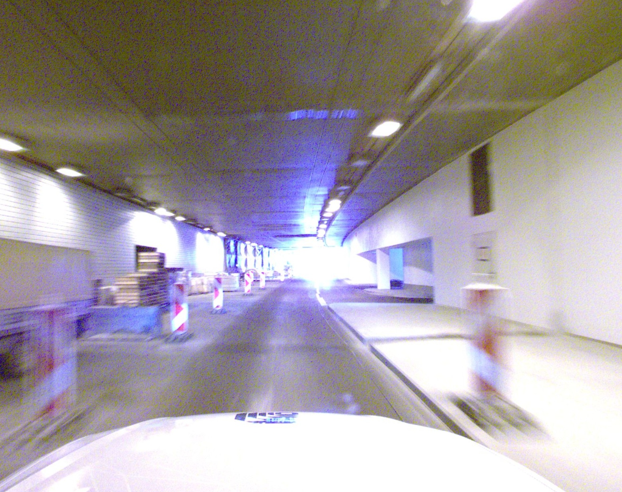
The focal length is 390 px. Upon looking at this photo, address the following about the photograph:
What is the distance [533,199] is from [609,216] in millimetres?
1820

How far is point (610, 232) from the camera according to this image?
6.64 meters

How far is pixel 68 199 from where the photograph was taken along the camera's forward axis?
11.3m

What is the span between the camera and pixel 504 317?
9.43 m

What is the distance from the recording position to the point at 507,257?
30.6 feet

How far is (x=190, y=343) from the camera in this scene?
744cm

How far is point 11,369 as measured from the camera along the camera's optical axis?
4.74 metres

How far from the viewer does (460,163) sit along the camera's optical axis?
11.6 meters

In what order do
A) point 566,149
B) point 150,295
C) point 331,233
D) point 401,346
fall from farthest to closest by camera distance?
point 331,233 → point 150,295 → point 566,149 → point 401,346

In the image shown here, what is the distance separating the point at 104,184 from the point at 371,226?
1600 cm

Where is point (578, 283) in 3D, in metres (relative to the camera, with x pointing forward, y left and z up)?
(7.26, -4.48, -0.66)

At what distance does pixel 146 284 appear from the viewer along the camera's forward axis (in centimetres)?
1232

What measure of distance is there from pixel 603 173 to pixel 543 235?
1672 millimetres

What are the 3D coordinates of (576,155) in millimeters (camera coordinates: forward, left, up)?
(7289, -4390, 1484)

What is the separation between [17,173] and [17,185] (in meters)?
0.31

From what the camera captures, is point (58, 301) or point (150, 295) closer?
point (58, 301)

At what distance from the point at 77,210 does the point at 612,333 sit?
13580mm

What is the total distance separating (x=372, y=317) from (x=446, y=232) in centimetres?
402

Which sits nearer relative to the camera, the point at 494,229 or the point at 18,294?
the point at 18,294

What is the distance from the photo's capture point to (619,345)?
6.43 m

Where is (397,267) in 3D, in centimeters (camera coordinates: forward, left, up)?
(2941, -603, -157)

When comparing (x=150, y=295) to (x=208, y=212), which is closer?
(x=150, y=295)

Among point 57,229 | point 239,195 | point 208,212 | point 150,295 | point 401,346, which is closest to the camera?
point 401,346
